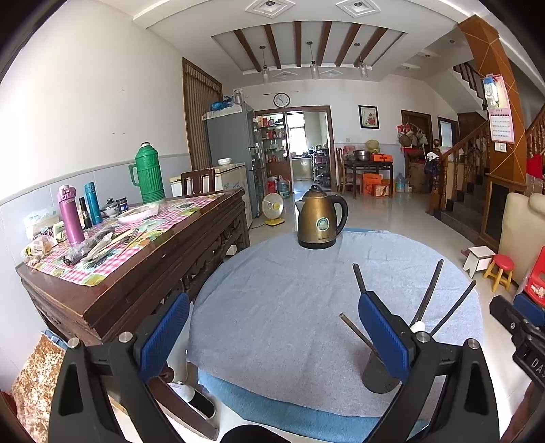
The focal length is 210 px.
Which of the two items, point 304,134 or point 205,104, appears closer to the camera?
point 205,104

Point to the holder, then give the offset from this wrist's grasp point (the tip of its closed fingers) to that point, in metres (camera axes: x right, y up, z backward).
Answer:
(376, 372), offset (0.162, -0.179, -0.112)

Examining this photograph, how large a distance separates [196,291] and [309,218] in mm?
475

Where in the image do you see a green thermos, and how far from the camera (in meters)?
(146, 173), 0.873 meters

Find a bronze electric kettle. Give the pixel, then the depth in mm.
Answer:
[320,218], 765 mm

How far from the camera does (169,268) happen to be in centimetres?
48.3

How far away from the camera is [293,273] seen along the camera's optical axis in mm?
659

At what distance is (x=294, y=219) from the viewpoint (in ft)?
9.90

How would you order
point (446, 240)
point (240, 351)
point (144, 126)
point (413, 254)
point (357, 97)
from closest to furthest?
1. point (240, 351)
2. point (413, 254)
3. point (144, 126)
4. point (446, 240)
5. point (357, 97)

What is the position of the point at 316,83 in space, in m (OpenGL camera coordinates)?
(1.008, 3.430, -3.776)

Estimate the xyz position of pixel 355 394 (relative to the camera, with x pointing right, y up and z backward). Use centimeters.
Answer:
(14.3, -27.5, -26.2)

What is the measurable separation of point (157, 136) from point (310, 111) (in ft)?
11.88

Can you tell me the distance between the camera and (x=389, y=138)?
401.9 centimetres

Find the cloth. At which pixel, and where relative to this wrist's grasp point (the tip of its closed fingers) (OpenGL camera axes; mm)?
(289, 306), offset (44, -151, -387)

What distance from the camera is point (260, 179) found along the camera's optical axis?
3.55m

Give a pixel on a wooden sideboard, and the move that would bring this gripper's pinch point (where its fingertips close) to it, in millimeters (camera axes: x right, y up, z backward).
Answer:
(136, 270), offset (-277, -38, -230)

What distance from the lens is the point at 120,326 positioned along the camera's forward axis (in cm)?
28.9

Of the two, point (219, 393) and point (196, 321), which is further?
point (196, 321)

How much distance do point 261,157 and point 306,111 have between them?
1.64m

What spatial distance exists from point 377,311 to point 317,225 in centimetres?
69.0

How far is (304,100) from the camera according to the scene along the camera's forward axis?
400.6cm

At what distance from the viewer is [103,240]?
490 millimetres
